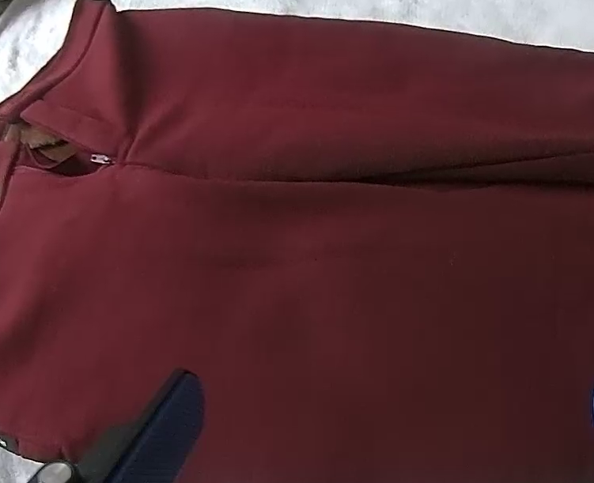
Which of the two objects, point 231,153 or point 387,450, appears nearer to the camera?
point 387,450

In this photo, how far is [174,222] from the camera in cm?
28.4

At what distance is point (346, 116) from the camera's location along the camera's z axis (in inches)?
12.18

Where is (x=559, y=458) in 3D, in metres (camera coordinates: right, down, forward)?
(0.122, 0.107, 0.195)

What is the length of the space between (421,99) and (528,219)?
0.117m

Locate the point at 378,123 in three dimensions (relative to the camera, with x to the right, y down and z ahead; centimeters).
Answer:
(5.0, -7.4, 29.8)

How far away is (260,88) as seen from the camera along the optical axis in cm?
34.6

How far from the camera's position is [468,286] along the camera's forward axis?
240 mm

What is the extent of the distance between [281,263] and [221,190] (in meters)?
0.060

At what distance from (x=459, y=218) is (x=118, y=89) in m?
0.263

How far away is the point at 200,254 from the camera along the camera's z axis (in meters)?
0.274

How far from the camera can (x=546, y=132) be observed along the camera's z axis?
11.00 inches

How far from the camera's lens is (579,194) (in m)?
0.251

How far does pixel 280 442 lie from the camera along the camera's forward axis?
0.226 meters

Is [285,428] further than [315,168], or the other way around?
[315,168]

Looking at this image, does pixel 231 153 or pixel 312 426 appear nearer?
pixel 312 426

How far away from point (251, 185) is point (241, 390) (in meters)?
0.117

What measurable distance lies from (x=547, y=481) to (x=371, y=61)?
0.987ft

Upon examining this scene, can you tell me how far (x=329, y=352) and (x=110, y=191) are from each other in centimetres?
17.4

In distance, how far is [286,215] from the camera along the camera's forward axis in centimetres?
27.6

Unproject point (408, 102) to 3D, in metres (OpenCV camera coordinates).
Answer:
(0.074, -0.095, 0.317)
